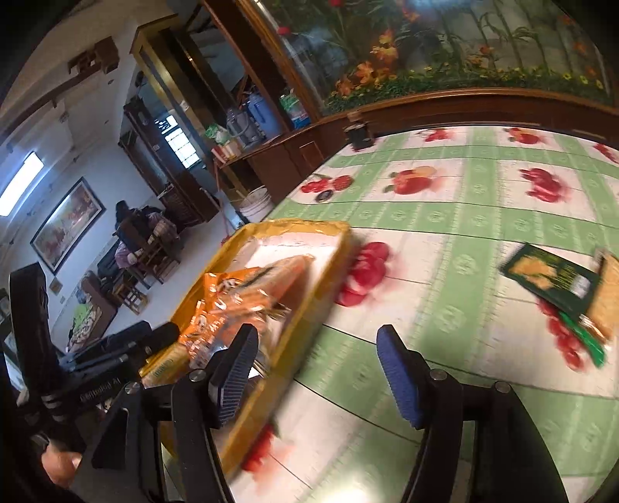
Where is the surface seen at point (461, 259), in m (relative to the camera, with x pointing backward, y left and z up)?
(-0.194, -0.137, 0.007)

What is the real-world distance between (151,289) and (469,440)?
3685mm

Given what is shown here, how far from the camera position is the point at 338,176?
1.457 ft

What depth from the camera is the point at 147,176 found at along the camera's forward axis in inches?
139.08

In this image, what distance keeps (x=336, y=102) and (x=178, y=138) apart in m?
4.17

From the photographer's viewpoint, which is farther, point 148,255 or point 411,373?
point 148,255

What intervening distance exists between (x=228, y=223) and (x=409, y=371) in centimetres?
255.1

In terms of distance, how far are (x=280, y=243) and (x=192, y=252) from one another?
3037 mm

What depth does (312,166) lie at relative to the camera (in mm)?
1433

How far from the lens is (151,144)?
2.55 metres

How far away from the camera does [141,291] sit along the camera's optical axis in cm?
296.3

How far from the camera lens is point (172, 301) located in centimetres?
223.2

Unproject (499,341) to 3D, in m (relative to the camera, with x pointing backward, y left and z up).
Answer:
(-0.129, -0.134, -0.055)

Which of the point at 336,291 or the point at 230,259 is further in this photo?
the point at 230,259

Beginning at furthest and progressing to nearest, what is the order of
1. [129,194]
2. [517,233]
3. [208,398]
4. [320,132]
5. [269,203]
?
[129,194], [269,203], [320,132], [517,233], [208,398]

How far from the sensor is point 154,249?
271.4 cm

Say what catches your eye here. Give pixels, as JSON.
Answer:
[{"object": "dark green snack pack", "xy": [553, 279]}, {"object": "tray", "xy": [332, 247]}]

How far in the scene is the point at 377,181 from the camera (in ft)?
1.19
